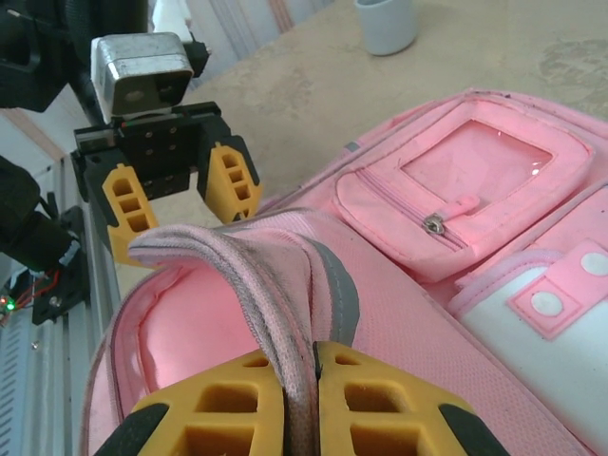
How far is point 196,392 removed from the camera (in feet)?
0.218

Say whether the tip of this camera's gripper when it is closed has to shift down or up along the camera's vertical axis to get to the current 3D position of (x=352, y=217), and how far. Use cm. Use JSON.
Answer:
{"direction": "up", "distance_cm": 4.2}

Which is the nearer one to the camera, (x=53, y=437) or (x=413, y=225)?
(x=413, y=225)

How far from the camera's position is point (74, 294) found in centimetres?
43.2

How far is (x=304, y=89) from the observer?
55.8 cm

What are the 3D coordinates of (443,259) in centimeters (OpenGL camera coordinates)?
(8.2, -2.0, -22.1)

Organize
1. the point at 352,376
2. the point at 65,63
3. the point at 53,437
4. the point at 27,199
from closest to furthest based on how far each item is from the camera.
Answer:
1. the point at 352,376
2. the point at 65,63
3. the point at 53,437
4. the point at 27,199

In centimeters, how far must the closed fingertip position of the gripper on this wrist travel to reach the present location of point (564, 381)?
14.3

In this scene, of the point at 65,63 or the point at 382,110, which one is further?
the point at 382,110

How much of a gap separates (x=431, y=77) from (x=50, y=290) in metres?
0.542

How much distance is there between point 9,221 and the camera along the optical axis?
0.401m

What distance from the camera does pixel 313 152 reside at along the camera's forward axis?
1.488 feet

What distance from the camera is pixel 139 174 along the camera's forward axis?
9.45 inches

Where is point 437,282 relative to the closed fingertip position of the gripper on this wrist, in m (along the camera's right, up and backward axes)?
(0.079, 0.002, -0.132)

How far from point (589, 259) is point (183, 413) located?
0.696 ft

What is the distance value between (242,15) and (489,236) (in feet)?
2.247

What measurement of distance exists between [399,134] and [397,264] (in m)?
0.121

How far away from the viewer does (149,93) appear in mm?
186

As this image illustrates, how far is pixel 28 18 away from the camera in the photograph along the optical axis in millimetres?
217

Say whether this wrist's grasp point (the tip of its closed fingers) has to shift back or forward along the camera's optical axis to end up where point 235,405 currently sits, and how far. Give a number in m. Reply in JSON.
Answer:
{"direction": "back", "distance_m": 0.022}

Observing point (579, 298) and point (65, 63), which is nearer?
point (579, 298)

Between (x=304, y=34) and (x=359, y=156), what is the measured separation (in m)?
0.496

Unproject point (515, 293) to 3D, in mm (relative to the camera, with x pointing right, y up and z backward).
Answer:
(111, -35, -195)

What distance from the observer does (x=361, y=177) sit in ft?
0.932

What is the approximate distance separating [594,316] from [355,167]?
0.174 meters

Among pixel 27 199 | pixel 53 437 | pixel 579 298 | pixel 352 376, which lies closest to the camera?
pixel 352 376

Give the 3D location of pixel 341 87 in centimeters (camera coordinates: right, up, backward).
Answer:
(5.0, 19.7, -52.3)
